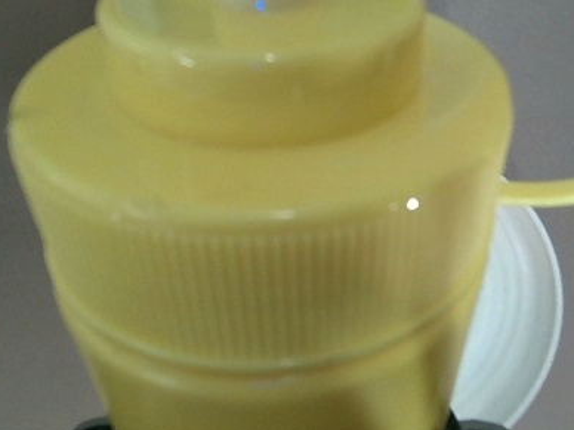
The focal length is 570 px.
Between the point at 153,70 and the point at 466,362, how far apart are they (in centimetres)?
28.5

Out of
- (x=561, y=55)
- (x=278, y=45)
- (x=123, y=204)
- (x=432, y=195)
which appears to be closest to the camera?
(x=123, y=204)

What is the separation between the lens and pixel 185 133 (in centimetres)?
7.8

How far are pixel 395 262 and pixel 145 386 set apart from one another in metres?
0.037

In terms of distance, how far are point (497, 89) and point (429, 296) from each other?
0.362ft

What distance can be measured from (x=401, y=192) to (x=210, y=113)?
3.1 centimetres

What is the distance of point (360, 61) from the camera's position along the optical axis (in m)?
0.090

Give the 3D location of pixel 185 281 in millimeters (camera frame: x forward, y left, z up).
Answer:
(63, 11, -7)

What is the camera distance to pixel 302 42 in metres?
0.086

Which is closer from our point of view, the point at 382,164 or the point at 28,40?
the point at 382,164

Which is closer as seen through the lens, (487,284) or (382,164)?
(382,164)

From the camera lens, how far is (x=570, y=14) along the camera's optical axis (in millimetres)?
261

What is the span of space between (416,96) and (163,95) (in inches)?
2.97

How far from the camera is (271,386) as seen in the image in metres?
0.068

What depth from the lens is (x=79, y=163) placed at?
69 mm

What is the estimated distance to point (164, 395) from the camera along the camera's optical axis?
7.9cm

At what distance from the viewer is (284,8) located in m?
0.117

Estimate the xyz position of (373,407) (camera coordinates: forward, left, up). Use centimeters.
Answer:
(7.7, -1.2, -2.6)

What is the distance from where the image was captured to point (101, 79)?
8.9cm

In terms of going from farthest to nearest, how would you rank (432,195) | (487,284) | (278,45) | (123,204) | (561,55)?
(487,284), (561,55), (432,195), (278,45), (123,204)

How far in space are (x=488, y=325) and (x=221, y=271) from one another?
277 mm

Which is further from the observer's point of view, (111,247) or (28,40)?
(28,40)

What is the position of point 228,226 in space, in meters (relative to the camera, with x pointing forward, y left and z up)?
(0.062, 0.006, -0.001)
